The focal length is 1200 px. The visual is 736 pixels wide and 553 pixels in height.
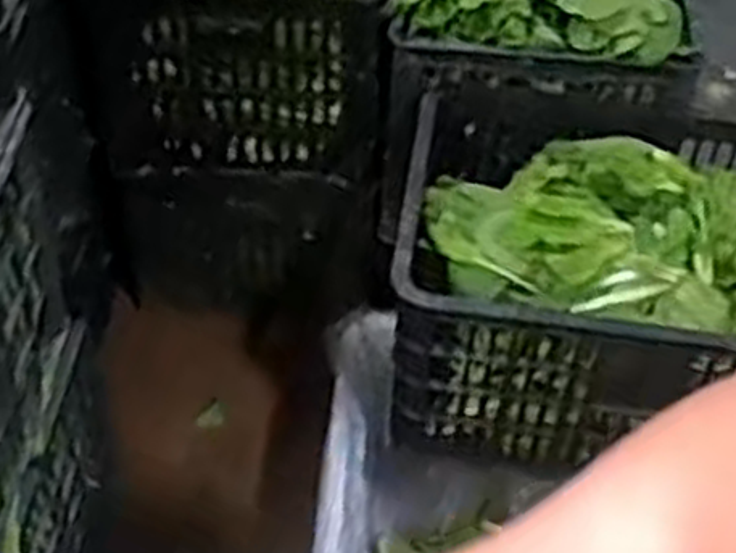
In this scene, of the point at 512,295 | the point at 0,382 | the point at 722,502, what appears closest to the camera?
the point at 722,502

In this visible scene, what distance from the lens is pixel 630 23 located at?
1295mm

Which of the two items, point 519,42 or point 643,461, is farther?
point 519,42

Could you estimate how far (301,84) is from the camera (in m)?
1.36

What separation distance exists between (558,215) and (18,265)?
21.00 inches

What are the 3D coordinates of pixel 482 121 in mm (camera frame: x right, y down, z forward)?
(131, -178, 1378)

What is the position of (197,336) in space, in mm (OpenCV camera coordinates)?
(-228, 80, 1595)

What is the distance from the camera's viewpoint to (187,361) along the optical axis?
1.58 meters

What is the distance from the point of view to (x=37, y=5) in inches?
51.27

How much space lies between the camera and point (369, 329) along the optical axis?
56.46 inches

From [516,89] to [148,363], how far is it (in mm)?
589

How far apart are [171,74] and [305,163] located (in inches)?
7.75

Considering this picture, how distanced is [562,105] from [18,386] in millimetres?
661

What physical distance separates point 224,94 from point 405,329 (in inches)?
15.38

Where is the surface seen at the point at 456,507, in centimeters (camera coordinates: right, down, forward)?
(11.1, 29.0, 150.2)

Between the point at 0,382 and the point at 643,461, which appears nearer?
the point at 643,461

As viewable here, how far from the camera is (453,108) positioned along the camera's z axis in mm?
1369

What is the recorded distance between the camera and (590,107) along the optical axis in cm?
134.7

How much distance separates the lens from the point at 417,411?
4.085 ft

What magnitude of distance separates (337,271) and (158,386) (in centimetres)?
27.7

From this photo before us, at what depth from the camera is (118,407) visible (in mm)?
1501

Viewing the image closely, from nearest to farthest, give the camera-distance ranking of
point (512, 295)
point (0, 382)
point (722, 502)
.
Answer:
point (722, 502), point (0, 382), point (512, 295)

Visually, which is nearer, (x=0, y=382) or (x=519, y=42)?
(x=0, y=382)
